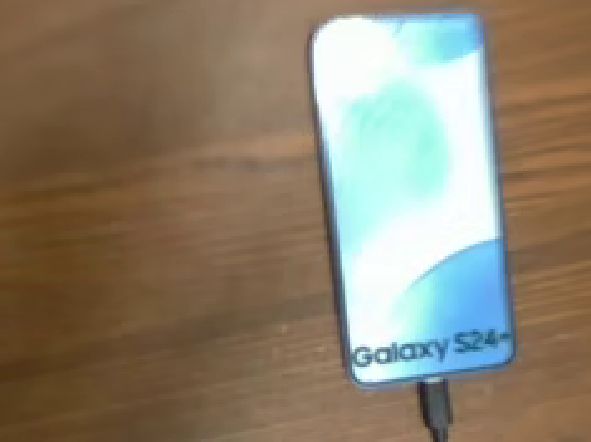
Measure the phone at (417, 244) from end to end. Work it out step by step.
Real size ≈ 15.9 cm
Endpoints: (393, 16), (431, 378)
Apparent size = sqrt((431 - 393)^2 + (378 - 16)^2) = 364 px
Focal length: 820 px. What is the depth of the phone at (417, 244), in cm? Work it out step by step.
Depth = focal length * real size / apparent size = 820 * 15.9 / 364 = 35.8 cm
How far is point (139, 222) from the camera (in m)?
0.350
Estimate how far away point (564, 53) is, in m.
0.370
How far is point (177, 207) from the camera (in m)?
0.351
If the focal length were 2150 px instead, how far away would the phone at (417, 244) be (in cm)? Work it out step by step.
Depth = focal length * real size / apparent size = 2150 * 15.9 / 364 = 93.9 cm
